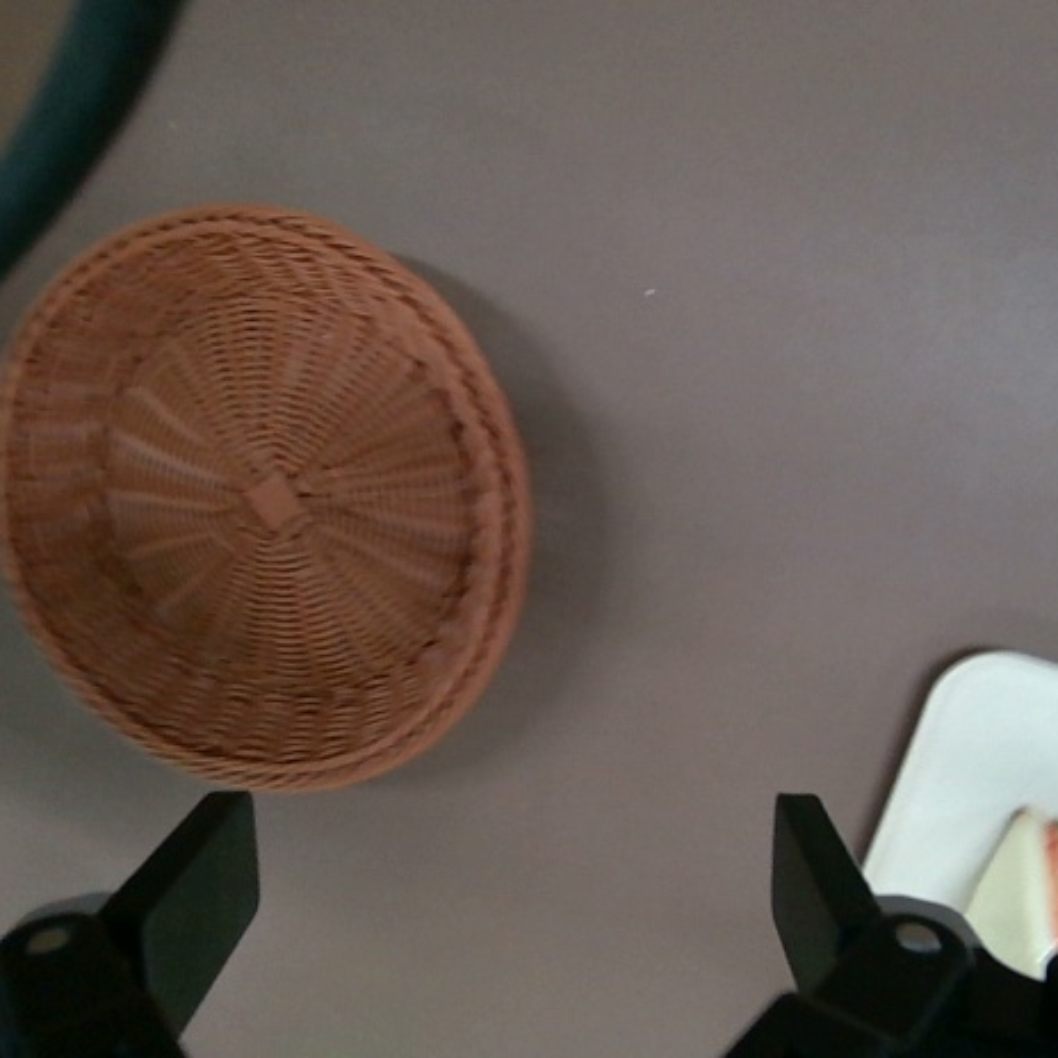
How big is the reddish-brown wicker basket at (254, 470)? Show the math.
Real size ≈ 28.8 cm
Edge pixels: (126, 230), (393, 764)
Size in pixels = √((393 − 126)² + (764 − 230)²) = 597 px
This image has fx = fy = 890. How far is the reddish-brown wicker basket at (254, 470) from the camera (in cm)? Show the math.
Distance from the camera = focal length × real size ÷ size in pixels = 890 × 28.8 ÷ 597 = 42.9 cm
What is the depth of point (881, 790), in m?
0.460
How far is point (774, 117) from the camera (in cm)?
40.9
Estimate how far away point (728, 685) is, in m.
0.464
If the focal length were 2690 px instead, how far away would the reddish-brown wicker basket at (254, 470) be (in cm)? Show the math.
Distance from the camera = focal length × real size ÷ size in pixels = 2690 × 28.8 ÷ 597 = 129.8 cm
